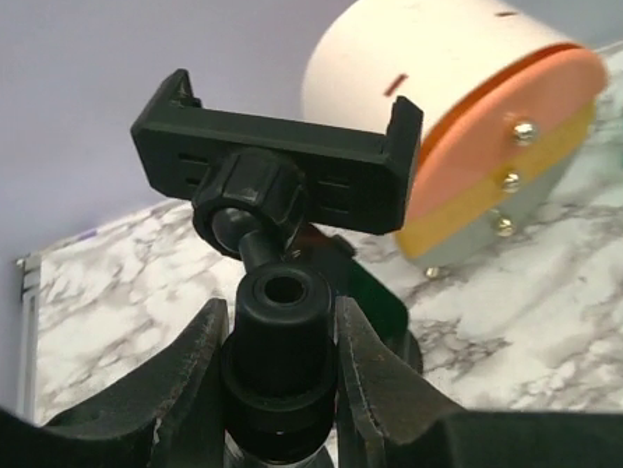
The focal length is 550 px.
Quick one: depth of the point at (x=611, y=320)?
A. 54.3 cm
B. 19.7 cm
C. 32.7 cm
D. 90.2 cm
A
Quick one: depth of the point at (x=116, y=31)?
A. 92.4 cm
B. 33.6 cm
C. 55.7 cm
C
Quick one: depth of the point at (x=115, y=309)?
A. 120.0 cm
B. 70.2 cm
B
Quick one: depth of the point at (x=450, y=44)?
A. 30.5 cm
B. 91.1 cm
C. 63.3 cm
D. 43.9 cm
D
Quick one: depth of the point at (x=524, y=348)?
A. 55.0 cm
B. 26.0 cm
A
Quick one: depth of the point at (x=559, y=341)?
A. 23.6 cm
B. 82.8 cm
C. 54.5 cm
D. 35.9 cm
C
